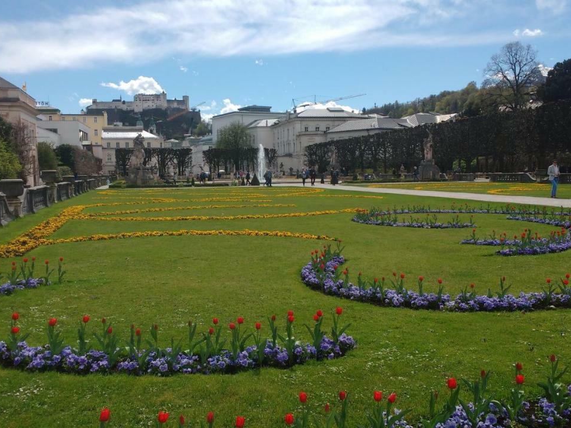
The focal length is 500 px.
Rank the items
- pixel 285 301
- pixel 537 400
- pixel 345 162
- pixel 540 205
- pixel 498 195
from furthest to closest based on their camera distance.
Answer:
pixel 345 162 → pixel 498 195 → pixel 540 205 → pixel 285 301 → pixel 537 400

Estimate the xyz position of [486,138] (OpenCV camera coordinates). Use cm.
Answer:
(1882, -711, 4812)

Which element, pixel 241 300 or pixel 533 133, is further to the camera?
pixel 533 133

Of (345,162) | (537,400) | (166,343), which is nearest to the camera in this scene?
(537,400)

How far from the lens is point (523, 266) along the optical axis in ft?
26.1

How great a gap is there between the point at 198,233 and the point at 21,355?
8261mm

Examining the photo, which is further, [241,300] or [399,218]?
[399,218]

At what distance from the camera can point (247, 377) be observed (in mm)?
4032

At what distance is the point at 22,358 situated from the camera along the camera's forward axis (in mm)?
4170

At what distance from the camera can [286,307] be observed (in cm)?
586

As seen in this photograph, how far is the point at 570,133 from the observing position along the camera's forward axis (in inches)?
1559

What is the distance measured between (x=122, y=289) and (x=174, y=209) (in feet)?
44.9

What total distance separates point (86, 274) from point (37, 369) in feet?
12.4

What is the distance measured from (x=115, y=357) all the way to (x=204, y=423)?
1219mm

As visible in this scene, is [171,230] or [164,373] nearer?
[164,373]

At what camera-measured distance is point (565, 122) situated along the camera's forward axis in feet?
131

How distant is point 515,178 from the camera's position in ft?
132

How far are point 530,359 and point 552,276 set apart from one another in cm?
341

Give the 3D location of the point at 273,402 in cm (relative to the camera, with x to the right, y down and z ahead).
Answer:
(-9, 136, 362)

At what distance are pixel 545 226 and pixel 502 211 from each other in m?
2.99

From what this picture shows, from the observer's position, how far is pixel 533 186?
31.6 meters

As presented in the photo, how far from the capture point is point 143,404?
3552mm

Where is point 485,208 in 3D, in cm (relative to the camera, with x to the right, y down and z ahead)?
(665, -17, 1715)
